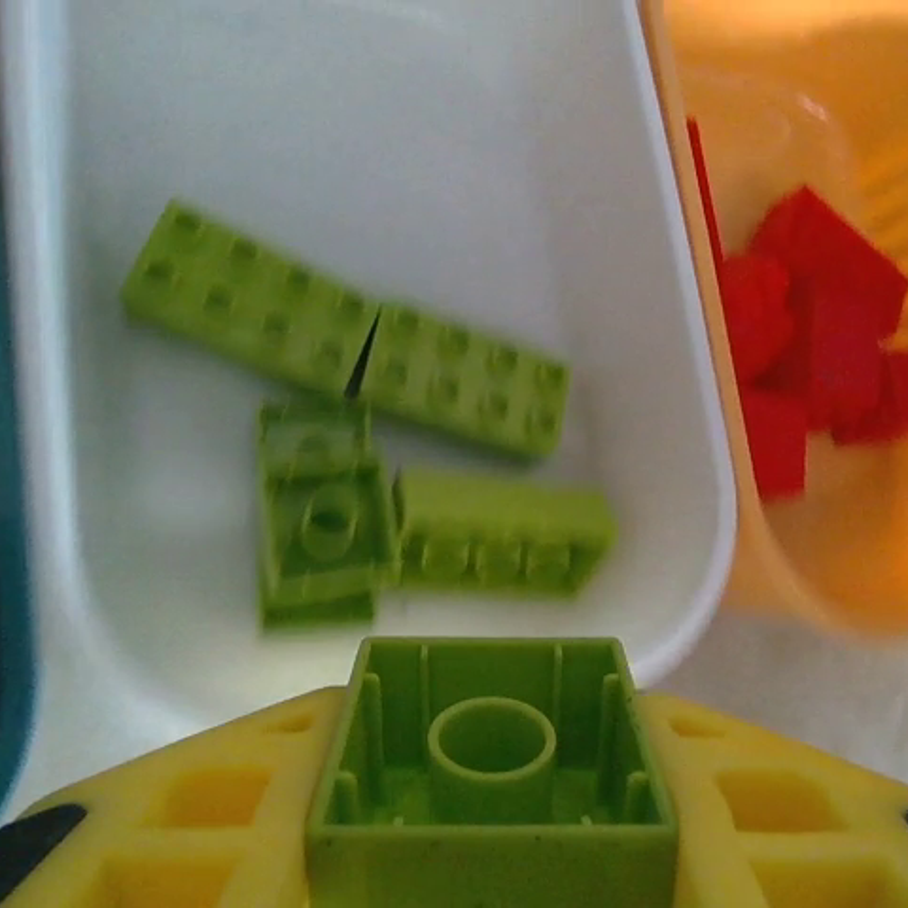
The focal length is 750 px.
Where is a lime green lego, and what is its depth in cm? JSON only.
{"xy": [490, 776], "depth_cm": 8.1}
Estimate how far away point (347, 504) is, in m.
0.188
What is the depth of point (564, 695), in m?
0.095
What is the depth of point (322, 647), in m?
0.210
